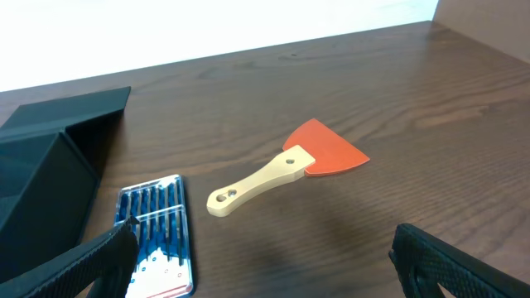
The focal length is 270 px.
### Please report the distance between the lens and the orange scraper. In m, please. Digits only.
0.302

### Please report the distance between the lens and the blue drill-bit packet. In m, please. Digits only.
0.265

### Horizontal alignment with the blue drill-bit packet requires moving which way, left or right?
left

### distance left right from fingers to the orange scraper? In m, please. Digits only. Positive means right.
+0.024

